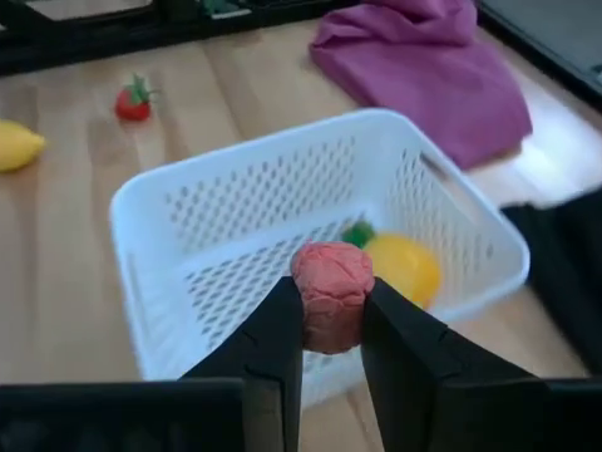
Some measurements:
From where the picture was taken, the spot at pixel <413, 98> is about 41 cm away.
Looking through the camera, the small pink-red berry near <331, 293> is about 10 cm away.
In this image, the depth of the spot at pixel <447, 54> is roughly 44 cm.
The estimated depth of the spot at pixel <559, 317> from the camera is 27 cm.
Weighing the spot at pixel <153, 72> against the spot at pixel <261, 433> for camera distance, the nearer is the spot at pixel <261, 433>.
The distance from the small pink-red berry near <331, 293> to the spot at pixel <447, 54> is 43 cm.
